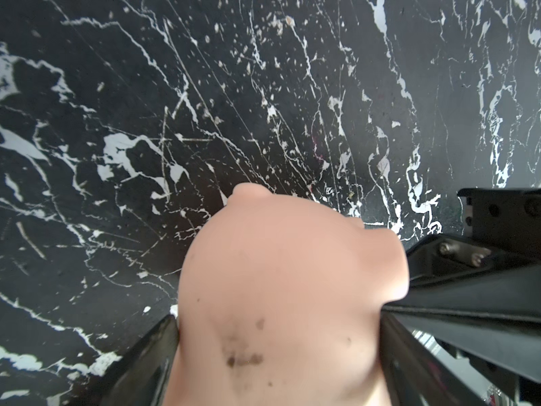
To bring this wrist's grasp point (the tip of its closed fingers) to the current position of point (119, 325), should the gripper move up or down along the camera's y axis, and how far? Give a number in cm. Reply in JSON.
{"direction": "down", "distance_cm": 2.2}

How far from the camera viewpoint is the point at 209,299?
0.274 ft

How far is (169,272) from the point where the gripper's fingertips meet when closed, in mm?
85

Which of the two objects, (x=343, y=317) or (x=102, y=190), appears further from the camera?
(x=102, y=190)

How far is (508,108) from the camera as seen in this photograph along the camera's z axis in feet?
0.842

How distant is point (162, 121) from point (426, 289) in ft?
0.490

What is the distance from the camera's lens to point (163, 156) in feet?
0.416

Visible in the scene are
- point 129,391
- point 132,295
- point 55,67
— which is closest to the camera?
point 129,391

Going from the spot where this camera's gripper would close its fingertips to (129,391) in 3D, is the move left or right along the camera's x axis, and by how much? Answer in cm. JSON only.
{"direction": "left", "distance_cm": 4.3}

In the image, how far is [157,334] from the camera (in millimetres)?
82

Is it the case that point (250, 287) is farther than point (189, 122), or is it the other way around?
point (189, 122)

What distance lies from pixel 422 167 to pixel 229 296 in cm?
22.8

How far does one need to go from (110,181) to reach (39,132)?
1.26 inches

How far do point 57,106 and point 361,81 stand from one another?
7.02 inches

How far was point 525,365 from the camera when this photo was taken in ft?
0.297

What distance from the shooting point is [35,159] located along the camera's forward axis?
10.7cm

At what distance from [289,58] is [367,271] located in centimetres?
12.3

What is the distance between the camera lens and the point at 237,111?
13.5 cm

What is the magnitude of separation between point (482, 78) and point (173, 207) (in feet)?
1.023

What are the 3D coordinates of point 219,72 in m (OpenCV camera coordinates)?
(-0.028, -0.067, 0.125)

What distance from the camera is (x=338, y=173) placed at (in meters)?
0.180

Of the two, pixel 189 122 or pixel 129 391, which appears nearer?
pixel 129 391

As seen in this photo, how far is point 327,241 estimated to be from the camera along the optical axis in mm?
89

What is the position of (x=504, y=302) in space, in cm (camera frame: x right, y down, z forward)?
(9.5, 3.8, 8.9)

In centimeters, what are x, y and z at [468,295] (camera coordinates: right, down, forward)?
(8.4, 3.7, 9.3)

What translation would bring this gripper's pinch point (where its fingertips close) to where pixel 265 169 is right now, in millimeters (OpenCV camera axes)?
(-7, -70, 57)

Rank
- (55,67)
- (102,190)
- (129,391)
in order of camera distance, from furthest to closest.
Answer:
(102,190), (55,67), (129,391)
